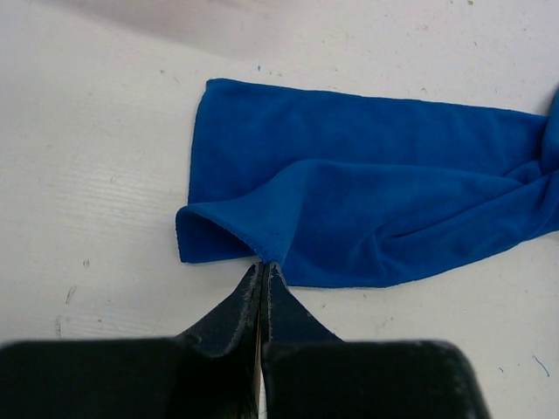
Operator: How far does the camera sit from pixel x=76, y=211, in inches?
Robot: It's about 9.2 in away.
Operator: Where along the depth axis is pixel x=148, y=64, counting from the camera, in inches?
Robot: Estimated at 10.3 in.
Operator: Is pixel x=94, y=146 or is pixel x=284, y=395 the farther one from the camera?
Robot: The more distant is pixel x=94, y=146.
Operator: Pixel x=539, y=282 and pixel x=21, y=220: which one is nearer to the camera?
Robot: Looks like pixel x=21, y=220.
Operator: What is the distance between the camera and pixel x=491, y=265, in inches?
Robot: About 12.2 in.
